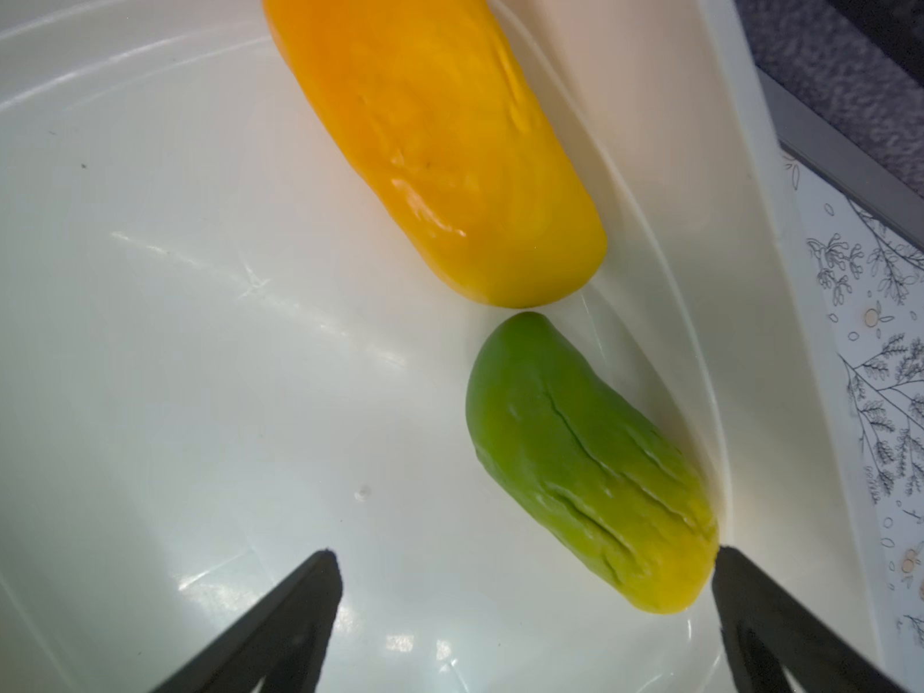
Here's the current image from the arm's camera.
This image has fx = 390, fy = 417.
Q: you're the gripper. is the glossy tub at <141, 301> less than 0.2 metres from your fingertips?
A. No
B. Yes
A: B
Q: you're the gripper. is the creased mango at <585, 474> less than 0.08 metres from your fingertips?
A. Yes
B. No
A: A
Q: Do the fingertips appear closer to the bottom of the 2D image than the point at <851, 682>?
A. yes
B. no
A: B
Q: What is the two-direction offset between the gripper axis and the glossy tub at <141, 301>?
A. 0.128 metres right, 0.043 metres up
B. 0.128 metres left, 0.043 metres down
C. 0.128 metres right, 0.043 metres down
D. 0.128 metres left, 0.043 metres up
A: D
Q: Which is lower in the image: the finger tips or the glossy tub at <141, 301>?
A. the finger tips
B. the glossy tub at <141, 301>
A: A
